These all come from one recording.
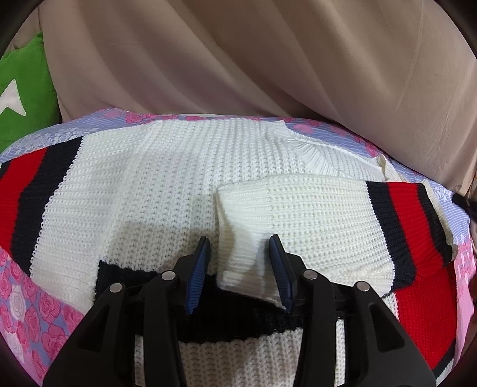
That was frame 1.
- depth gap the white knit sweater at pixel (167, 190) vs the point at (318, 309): 8.2 cm
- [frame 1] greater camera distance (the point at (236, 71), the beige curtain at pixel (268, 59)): The point at (236, 71)
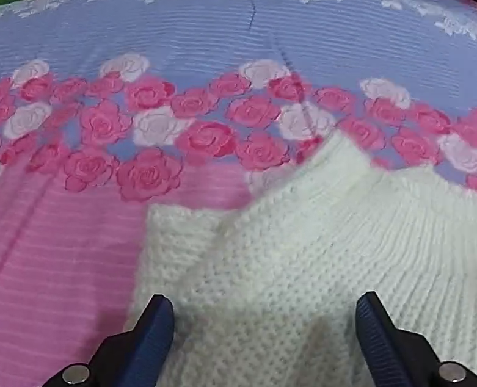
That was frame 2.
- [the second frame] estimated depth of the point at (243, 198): 19.0 cm
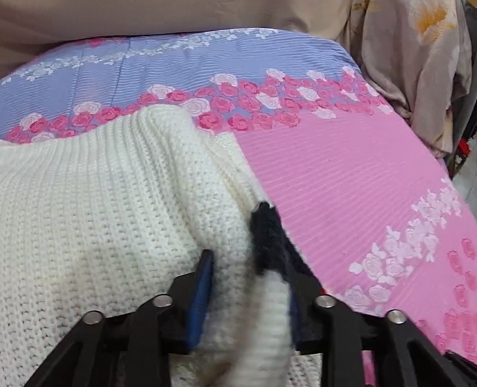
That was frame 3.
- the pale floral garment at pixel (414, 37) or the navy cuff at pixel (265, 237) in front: The navy cuff
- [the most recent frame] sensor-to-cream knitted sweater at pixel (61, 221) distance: 12.5 cm
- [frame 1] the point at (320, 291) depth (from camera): 6.3 cm
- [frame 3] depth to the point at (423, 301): 17.3 cm
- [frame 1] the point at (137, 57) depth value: 16.1 cm
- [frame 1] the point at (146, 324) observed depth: 4.6 cm
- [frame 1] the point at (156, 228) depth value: 11.9 cm
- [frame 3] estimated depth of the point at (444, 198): 28.3 cm
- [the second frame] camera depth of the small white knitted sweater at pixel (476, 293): 12.2 cm
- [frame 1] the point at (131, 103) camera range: 23.2 cm
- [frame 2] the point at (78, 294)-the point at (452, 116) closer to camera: The point at (78, 294)
